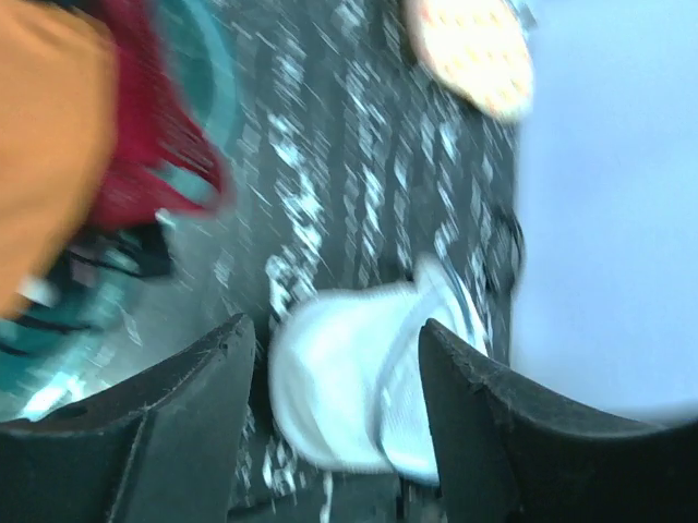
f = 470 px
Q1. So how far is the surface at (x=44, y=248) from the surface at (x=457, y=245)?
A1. Best guess: 555 mm.

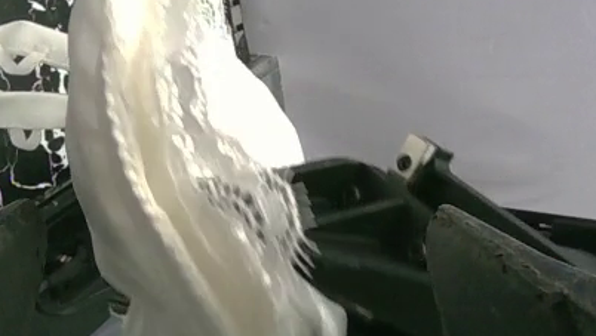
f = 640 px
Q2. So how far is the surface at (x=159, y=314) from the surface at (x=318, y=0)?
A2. Best guess: 609 mm.

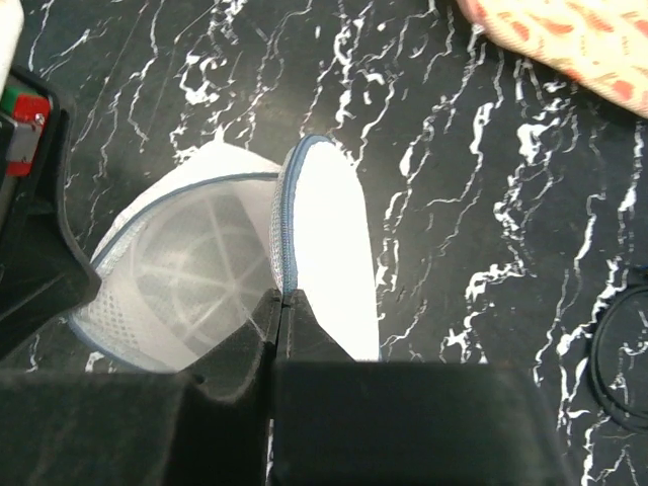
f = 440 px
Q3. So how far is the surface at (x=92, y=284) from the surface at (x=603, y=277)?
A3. Best guess: 445 mm.

